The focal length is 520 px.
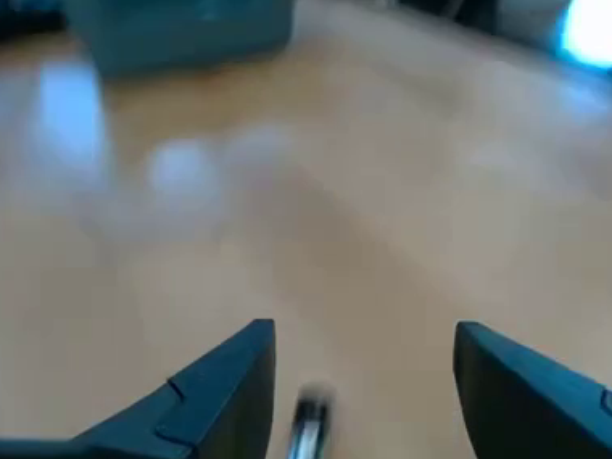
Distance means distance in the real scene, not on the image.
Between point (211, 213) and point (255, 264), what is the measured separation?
0.04 m

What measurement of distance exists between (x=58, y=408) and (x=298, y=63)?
271mm

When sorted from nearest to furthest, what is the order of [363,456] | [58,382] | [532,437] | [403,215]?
[532,437]
[363,456]
[58,382]
[403,215]

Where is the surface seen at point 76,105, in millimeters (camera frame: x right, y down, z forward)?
(-140, -76, 320)

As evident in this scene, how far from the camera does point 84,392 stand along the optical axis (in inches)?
6.05

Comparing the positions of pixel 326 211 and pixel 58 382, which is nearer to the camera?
pixel 58 382

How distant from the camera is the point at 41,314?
181 mm

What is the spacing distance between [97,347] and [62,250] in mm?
59

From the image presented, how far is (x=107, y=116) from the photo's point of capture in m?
0.31

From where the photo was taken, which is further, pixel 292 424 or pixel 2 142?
pixel 2 142

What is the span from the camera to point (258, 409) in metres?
0.09

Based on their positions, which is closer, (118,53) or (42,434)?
(42,434)

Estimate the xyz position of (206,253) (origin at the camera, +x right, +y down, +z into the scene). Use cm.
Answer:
(-3.8, 0.9, 20.2)

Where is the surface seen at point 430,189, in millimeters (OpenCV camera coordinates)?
(55, -17, 230)

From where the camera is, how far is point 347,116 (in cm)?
28.8

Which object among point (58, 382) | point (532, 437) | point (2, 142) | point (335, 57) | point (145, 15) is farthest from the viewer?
point (335, 57)

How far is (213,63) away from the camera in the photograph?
354mm

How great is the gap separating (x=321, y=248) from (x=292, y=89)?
0.15 meters

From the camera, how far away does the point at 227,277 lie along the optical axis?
0.19 m

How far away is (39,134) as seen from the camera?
0.955 feet

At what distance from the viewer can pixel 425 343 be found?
0.16m

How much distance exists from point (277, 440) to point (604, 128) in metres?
0.23

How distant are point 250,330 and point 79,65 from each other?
1.125 ft
